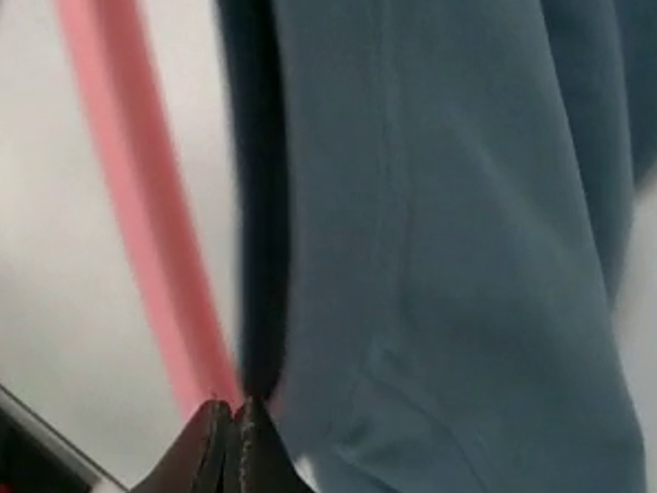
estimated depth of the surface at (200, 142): 53 centimetres
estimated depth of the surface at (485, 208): 19 centimetres
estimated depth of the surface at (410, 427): 20 centimetres
